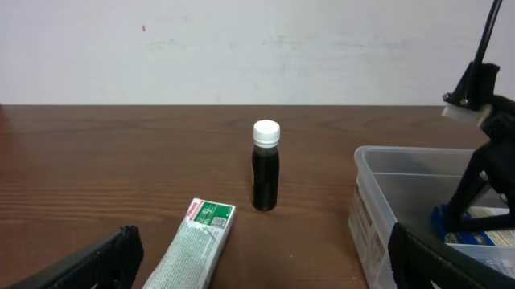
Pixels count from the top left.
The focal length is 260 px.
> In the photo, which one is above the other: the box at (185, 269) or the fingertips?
The fingertips.
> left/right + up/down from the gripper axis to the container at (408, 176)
Right 16.8 centimeters, then down 8.8 centimeters.
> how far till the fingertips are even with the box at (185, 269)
8.9 centimeters.
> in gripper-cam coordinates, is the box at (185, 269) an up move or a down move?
Down.
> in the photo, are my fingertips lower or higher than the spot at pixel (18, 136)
Lower.
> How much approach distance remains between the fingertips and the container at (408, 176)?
17.7 centimeters.
